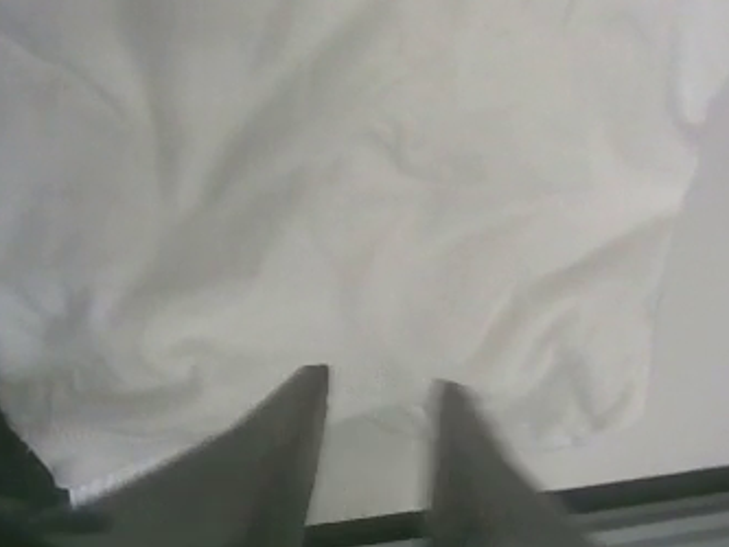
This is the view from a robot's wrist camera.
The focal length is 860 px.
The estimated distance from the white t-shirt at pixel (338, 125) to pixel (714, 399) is 32cm.
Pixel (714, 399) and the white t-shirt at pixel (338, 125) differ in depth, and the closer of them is the white t-shirt at pixel (338, 125).
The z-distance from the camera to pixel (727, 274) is 42cm.
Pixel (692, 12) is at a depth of 23cm.
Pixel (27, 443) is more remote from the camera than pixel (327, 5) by 7cm.
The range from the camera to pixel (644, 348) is 29cm.
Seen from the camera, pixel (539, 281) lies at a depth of 27cm.
